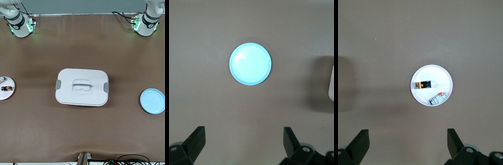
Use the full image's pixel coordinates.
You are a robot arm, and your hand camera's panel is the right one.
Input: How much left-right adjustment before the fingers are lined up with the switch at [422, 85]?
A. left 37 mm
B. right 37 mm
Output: B. right 37 mm
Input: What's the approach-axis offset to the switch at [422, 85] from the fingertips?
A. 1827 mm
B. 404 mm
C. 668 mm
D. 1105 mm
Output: B. 404 mm
